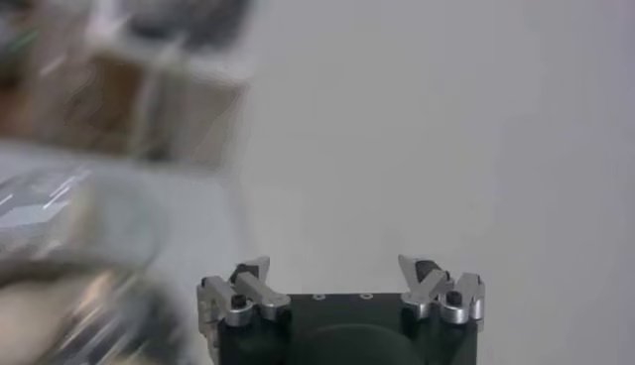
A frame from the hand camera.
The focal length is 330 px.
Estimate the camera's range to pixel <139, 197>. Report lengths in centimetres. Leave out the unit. 73.8
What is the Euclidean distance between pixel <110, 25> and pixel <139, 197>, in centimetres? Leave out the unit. 57.6
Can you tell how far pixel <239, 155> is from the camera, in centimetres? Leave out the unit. 76.8
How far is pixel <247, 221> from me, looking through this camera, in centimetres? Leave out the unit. 69.6
